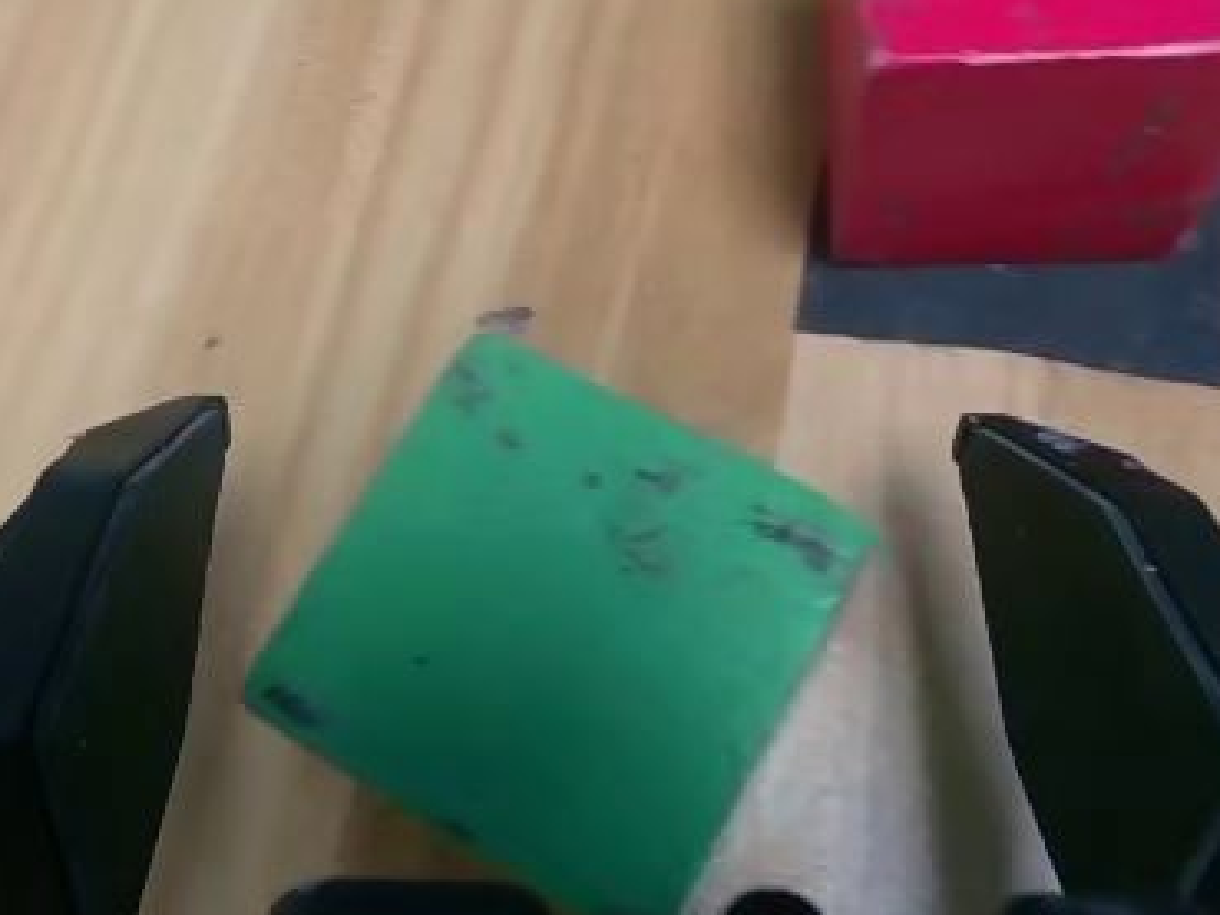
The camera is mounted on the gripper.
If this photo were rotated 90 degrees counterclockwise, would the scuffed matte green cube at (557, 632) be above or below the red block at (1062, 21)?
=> below
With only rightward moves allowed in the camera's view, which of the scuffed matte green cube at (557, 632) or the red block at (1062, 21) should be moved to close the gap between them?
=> the scuffed matte green cube
